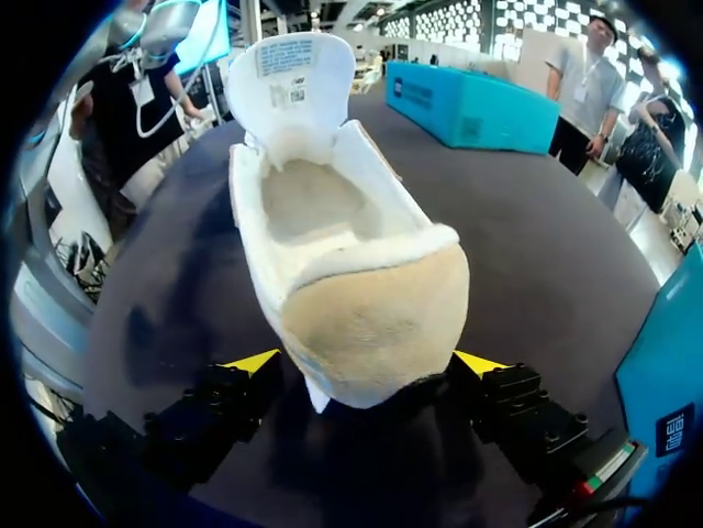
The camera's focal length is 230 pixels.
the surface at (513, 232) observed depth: 217 mm
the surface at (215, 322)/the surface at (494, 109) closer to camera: The surface at (215, 322)
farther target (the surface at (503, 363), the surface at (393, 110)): The surface at (393, 110)
